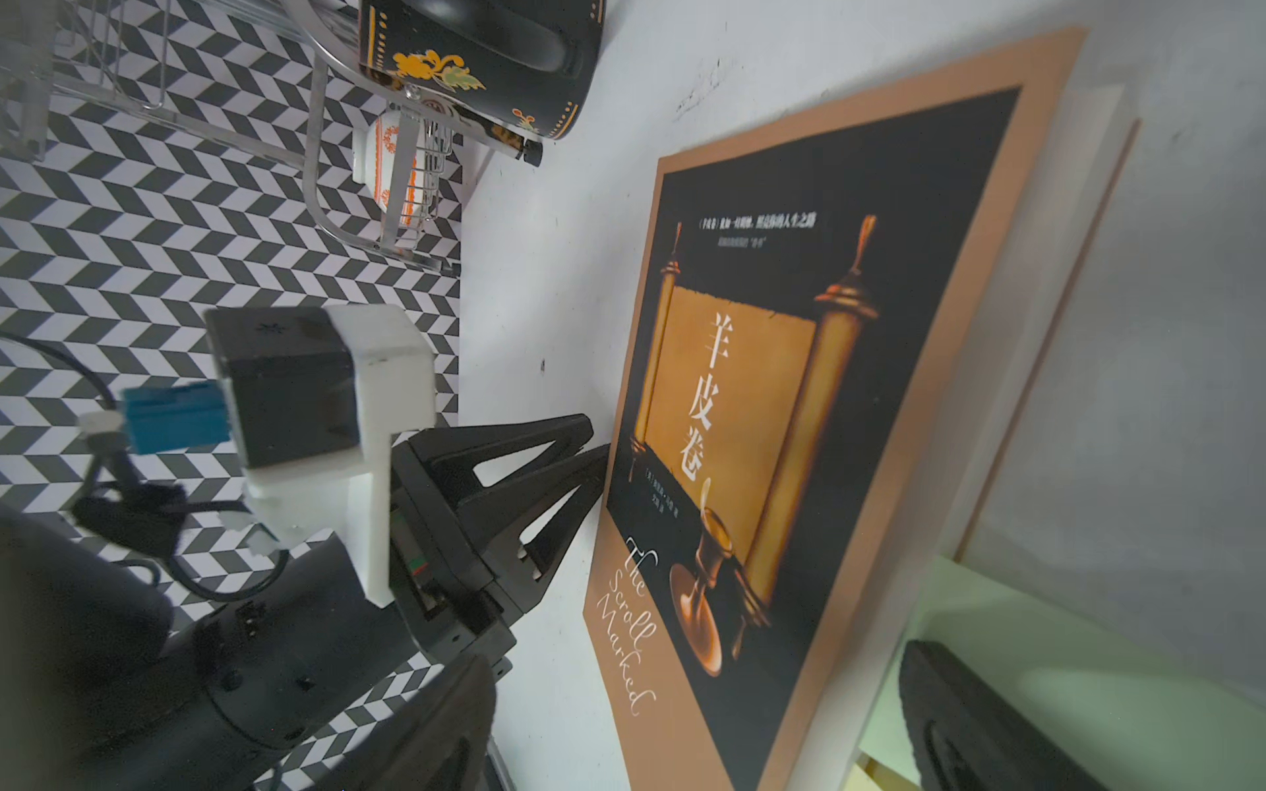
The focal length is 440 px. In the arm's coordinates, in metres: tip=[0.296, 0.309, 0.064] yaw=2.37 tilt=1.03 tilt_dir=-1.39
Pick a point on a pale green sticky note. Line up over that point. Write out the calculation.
Pale green sticky note: pixel (1154, 729)
Where the gripper would land: (773, 619)
Error right in the picture ≈ 0.066 m
Error up in the picture ≈ -0.001 m
Picture right, in the arm's axes = (cos(yaw), sin(yaw)) = (cos(2.37), sin(2.37)) = (-0.717, 0.697)
Picture up, in the arm's axes = (-sin(yaw), cos(yaw)) = (-0.697, -0.717)
Move = error right × picture right + error up × picture up = 0.066 × (-0.717, 0.697) + (-0.001) × (-0.697, -0.717) = (-0.047, 0.047) m
New position = tip + move = (0.296, 0.309) + (-0.047, 0.047) = (0.249, 0.356) m
Length of the move = √((-0.047)² + 0.047²) = 0.066 m
Lined up before moving (within 0.02 m)? 0.066 ≥ 0.02, so no
